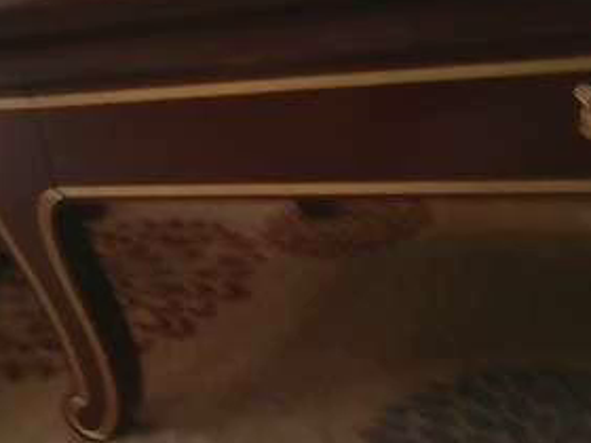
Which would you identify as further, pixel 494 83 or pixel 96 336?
pixel 96 336

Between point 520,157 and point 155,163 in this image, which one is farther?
point 155,163

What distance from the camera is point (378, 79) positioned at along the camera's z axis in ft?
2.08

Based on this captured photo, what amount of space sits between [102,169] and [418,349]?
18.20 inches

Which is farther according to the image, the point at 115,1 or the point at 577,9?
the point at 115,1

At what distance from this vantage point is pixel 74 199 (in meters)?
0.81

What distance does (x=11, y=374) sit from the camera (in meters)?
1.12

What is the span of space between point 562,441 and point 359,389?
9.47 inches

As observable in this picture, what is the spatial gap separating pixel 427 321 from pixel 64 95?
0.56m

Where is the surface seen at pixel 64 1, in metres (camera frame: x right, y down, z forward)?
(-0.188, -0.178, 0.683)

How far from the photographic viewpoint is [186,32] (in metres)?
0.68

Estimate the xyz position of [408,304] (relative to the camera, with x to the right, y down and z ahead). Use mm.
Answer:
(154, 116, 1132)

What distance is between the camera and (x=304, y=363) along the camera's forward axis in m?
1.02

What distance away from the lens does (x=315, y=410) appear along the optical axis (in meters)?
0.93

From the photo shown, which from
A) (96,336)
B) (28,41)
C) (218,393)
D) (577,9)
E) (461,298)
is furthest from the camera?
(461,298)

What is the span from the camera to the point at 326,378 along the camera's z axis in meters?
0.99

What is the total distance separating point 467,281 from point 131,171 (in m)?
0.59

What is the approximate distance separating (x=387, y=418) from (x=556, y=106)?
43.0 cm

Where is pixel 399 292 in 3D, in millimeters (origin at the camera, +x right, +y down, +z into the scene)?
(147, 102, 1172)

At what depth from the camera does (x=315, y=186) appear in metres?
0.69

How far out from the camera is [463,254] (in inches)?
49.72

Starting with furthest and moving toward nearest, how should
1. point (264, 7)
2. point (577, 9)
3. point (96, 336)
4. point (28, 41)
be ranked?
1. point (96, 336)
2. point (28, 41)
3. point (264, 7)
4. point (577, 9)

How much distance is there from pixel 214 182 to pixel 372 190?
0.14 meters
